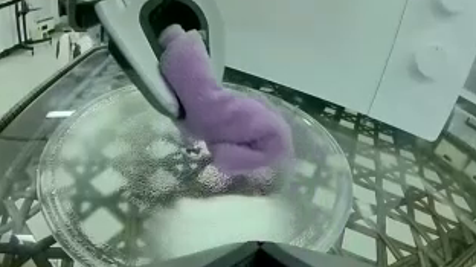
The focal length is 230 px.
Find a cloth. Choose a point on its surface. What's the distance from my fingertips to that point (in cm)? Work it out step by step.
Where the fingertips would meet: at (249, 238), depth ≈ 10.7 cm
Cloth: at (246, 136), depth ≈ 15.1 cm
Ahead = object depth - fingertip depth = 15.1 - 10.7 = 4.4 cm
Right of the fingertips ≈ -0.5 cm
Down from the fingertips ≈ -4.9 cm
Total distance = √(ahead² + right² + down²) = √(4.4² + (-0.5)² + (-4.9)²) = 6.6 cm
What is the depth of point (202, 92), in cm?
14.5
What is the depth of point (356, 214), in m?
0.176
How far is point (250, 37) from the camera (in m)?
0.327
